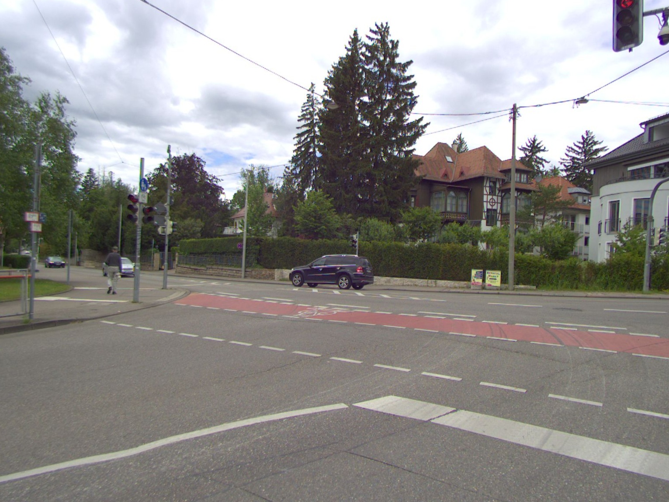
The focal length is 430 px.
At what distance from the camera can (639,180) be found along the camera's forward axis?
32.4 metres

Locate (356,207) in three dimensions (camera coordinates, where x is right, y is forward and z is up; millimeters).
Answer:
(2105, 42108, 4105)

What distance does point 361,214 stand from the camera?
4198 cm

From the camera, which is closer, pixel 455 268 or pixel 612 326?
pixel 612 326

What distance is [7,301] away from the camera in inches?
445

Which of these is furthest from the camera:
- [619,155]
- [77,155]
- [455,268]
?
[619,155]

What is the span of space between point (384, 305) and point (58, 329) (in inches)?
312

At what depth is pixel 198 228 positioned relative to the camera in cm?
5982

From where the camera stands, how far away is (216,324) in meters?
8.86

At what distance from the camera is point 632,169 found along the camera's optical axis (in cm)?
3603

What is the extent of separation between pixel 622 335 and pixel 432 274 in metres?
19.5

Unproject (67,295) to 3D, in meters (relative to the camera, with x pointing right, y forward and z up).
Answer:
(-8.34, 13.01, -1.33)

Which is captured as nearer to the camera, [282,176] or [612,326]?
[612,326]

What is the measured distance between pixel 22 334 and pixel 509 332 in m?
9.05

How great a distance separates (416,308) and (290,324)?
428 cm

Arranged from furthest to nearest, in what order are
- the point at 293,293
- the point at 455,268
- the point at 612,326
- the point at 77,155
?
the point at 455,268 > the point at 77,155 > the point at 293,293 > the point at 612,326

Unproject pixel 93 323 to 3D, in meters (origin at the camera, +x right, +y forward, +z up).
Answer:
(-5.15, 8.93, -1.49)

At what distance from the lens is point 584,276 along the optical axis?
81.7 feet

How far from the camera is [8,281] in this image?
15680 millimetres

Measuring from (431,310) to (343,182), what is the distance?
36.5 metres

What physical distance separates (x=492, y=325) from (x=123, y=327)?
24.8 ft

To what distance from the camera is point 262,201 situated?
59.6 metres

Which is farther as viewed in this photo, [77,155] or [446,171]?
[446,171]
